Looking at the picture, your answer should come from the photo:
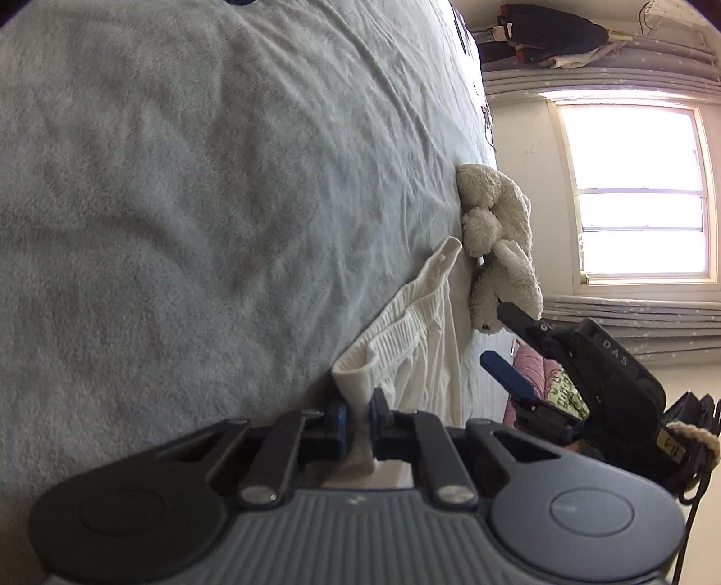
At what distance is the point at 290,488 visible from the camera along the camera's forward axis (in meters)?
0.065

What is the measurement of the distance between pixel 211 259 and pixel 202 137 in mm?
42

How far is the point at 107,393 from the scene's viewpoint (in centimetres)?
6.8

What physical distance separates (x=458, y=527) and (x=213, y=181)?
116mm

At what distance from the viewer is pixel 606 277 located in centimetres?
202.9

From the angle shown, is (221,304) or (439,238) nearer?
(221,304)

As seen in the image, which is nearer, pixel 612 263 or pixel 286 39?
pixel 286 39

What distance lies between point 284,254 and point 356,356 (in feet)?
0.200

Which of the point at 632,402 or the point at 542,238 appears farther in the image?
the point at 542,238

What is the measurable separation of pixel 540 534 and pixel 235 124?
5.76 inches

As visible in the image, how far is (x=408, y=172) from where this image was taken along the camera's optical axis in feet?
0.830

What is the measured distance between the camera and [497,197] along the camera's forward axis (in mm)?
465

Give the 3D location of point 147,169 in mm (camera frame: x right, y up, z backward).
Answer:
(-59, 42, -76)

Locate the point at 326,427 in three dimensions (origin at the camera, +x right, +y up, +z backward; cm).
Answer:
(-1.0, -3.5, -10.4)

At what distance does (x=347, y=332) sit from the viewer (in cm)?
16.6

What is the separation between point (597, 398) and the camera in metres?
0.164

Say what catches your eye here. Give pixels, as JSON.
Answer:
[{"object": "white garment", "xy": [418, 333]}]

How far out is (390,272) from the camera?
0.713 feet
